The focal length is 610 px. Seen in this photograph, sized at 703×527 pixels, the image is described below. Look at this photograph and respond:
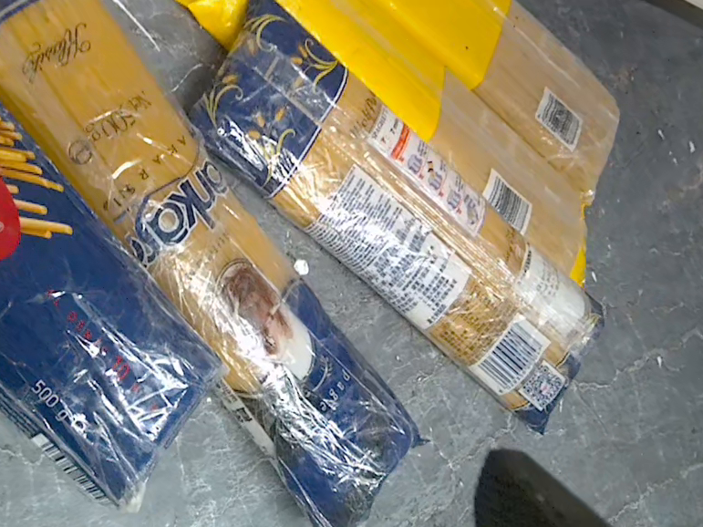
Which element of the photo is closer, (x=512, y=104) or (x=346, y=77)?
(x=346, y=77)

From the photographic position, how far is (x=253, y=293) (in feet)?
0.87

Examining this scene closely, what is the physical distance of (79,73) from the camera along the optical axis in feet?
0.73

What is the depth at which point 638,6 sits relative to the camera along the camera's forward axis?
0.62 meters

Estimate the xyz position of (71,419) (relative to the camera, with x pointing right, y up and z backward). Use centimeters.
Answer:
(-9.4, -5.0, -20.2)

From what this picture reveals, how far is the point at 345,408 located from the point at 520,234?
0.15 metres

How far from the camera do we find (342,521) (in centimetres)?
28.8

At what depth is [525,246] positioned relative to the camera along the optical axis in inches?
14.97

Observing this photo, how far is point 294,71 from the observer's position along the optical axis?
11.45 inches

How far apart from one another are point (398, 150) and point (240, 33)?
99 millimetres

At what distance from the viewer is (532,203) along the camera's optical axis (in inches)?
16.31

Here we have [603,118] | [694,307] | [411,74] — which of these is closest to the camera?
[411,74]

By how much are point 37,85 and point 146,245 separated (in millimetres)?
75

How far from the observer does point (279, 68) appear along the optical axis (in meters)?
0.29

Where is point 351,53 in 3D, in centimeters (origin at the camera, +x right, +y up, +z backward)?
(0.0, 10.7, -33.1)

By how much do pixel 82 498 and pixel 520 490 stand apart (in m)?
0.20

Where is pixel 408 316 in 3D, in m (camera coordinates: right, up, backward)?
(0.026, -0.024, -0.354)

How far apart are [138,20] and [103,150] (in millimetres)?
87

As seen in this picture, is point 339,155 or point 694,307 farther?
point 694,307

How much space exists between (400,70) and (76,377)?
240 mm

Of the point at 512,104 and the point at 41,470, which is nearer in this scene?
the point at 41,470

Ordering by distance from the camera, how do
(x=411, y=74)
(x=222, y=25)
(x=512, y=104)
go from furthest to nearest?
(x=512, y=104) → (x=411, y=74) → (x=222, y=25)

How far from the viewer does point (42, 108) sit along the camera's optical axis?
21.5cm
